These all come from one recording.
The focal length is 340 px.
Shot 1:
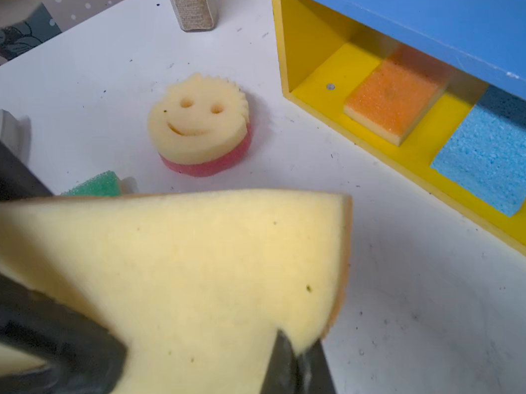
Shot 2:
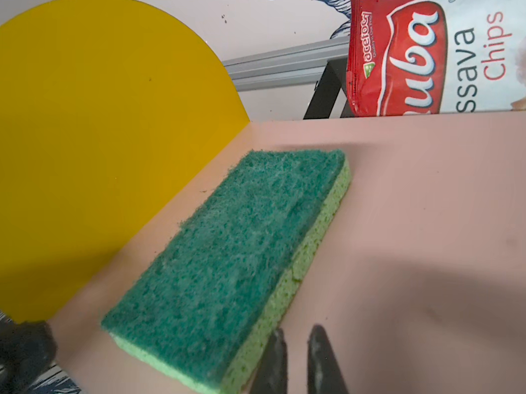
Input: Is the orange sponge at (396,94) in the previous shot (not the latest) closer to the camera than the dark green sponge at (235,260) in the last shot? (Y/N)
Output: N
